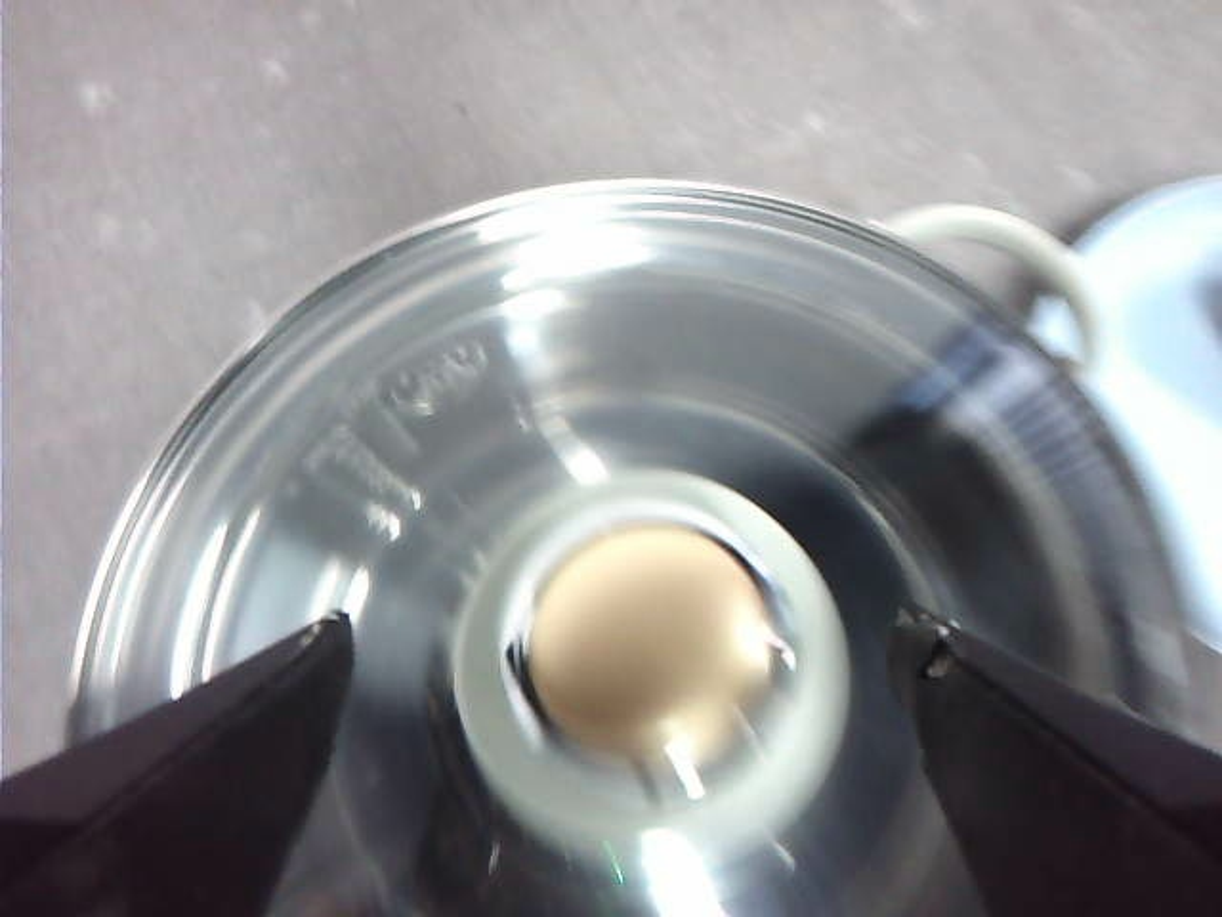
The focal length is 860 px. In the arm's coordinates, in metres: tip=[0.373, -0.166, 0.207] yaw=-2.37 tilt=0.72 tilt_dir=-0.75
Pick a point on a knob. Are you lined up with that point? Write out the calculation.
Knob: at (650, 639)
Spot straight below the gripper: (628, 647)
Offset right in the picture ≈ 0.004 m
Offset up in the picture ≈ 0.001 m
Picture right, in the arm's axes = (cos(yaw), sin(yaw)) = (cos(-2.37), sin(-2.37)) = (-0.717, -0.697)
Picture up, in the arm's axes = (-sin(yaw), cos(yaw)) = (0.697, -0.717)
Move = offset right * picture right + offset up * picture up = 0.004 * (-0.717, -0.697) + 0.001 * (0.697, -0.717) = (-0.002, -0.004) m
Goal = tip + move = (0.373, -0.166) + (-0.002, -0.004) = (0.371, -0.170) m
Length of the move = sqrt((-0.002)^2 + (-0.004)^2) = 0.004 m
Lined up (within 0.02 m)? 0.004 < 0.02, so yes
